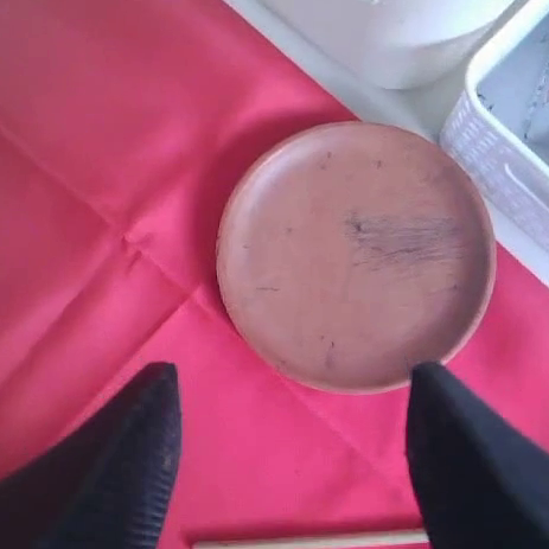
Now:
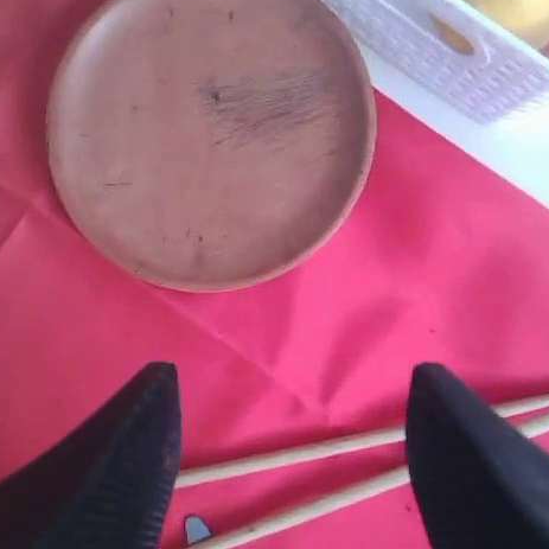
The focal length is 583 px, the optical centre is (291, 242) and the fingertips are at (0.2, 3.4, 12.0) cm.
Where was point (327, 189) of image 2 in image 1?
[446, 319]
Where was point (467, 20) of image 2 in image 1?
out of view
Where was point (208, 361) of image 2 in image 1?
[324, 448]
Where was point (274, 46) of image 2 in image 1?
[413, 194]
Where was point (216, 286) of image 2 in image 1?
[342, 389]
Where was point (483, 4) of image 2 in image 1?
out of view
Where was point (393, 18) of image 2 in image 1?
[522, 193]
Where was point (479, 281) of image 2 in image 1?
out of view
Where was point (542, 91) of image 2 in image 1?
out of view
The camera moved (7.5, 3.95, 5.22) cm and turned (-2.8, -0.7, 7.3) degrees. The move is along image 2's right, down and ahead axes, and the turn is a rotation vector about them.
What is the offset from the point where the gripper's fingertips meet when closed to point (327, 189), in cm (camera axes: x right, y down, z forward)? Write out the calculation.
Match in image 1: (446, 319)
Lens distortion: small
With the camera's turn undone = (446, 319) rotated by (2.8, 0.7, -7.3) degrees = (460, 270)
Shift in x = 460 - 327 = 133 px
Pixels from centre = 460 - 291 = 169 px
Depth = (focal length * move right - pixels from centre * move ahead) / shift = (583 * 7.5 - 169 * 5.22) / 133 = (4372.5 - 882.18) / 133 = 3490.32 / 133 = 26.2 cm
Right of the camera = (x - centre x) * depth / focal length = (327 - 291) * 26.2 / 583 = 1.6 cm
Down from the camera = (y - centre y) * depth / focal length = (189 - 242) * 26.2 / 583 = -2.4 cm
Offset = (right, down, depth) - fingertips = (1.6, -2.4, 26.2) - (0.2, 3.4, 12.0) = (1.4, -5.8, 14.2) cm
Is that point where the fingertips would close? no
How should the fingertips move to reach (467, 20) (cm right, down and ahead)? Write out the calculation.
Match in image 1: out of view, so can't triangulate
Depth ≈ 20.4 cm
Right of the camera = (x - centre x) * depth / focal length = (467 - 291) * 20.4 / 583 = 6.2 cm
Down from the camera = (y - centre y) * depth / focal length = (20 - 242) * 20.4 / 583 = -7.8 cm
Offset = (right, down, depth) - fingertips = (6.2, -7.8, 20.4) - (0.2, 3.4, 12.0) = (6.0, -11.2, 8.4) cm
Is that point where the fingertips would close? no
